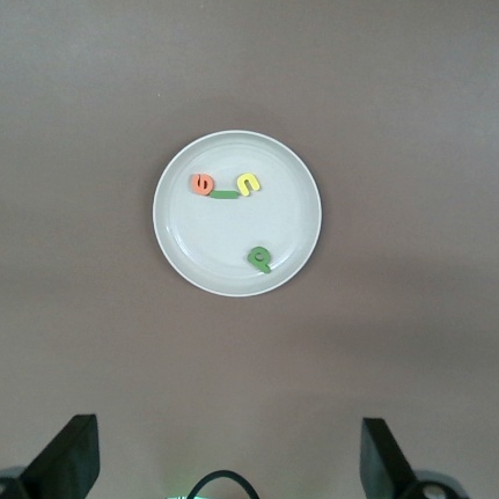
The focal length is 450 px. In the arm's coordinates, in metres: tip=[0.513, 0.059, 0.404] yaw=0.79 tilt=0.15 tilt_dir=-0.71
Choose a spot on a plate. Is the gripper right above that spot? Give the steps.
Plate: at (239, 246)
Spot straight below the gripper: (247, 228)
Gap right in the picture ≈ -0.011 m
Gap up in the picture ≈ -0.023 m
Picture right, in the arm's axes = (cos(yaw), sin(yaw)) = (cos(0.79), sin(0.79)) = (0.704, 0.710)
Picture up, in the arm's axes = (-sin(yaw), cos(yaw)) = (-0.710, 0.704)
Move = gap right × picture right + gap up × picture up = -0.011 × (0.704, 0.710) + (-0.023) × (-0.710, 0.704) = (0.009, -0.024) m
Target = tip + move = (0.513, 0.059) + (0.009, -0.024) = (0.522, 0.035) m
Length of the move = √(0.009² + (-0.024)²) = 0.026 m
Lined up (within 0.02 m)? 0.026 ≥ 0.02, so no
